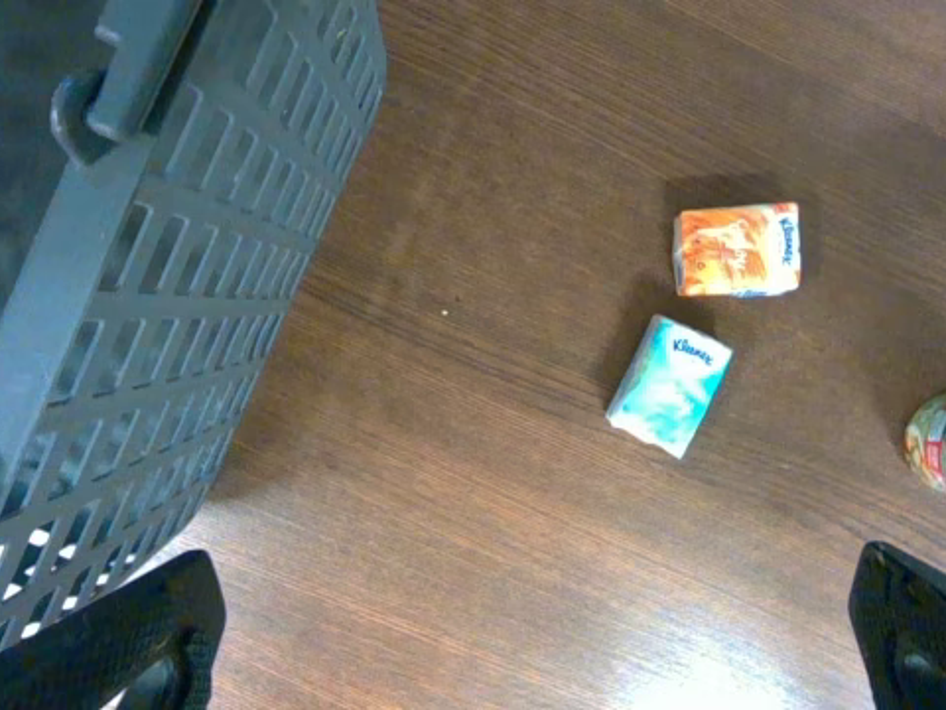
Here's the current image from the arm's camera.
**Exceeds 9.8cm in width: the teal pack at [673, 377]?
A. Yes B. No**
B. No

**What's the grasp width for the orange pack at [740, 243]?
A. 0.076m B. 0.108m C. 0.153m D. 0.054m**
A. 0.076m

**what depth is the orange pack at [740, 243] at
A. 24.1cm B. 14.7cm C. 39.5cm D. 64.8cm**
C. 39.5cm

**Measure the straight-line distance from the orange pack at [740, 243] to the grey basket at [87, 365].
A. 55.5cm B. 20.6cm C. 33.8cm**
C. 33.8cm

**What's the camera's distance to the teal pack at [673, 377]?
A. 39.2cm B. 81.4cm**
A. 39.2cm

